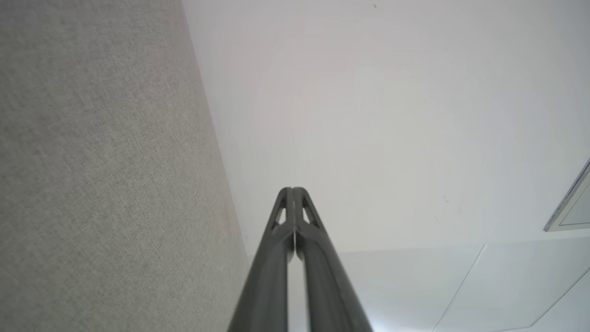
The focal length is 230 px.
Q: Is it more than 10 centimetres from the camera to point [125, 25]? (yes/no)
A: yes
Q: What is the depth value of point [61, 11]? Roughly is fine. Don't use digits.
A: fourteen centimetres
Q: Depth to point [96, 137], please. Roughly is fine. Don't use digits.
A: sixteen centimetres
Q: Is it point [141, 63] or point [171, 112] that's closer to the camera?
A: point [141, 63]
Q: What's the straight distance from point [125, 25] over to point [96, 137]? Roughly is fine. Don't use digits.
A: eleven centimetres
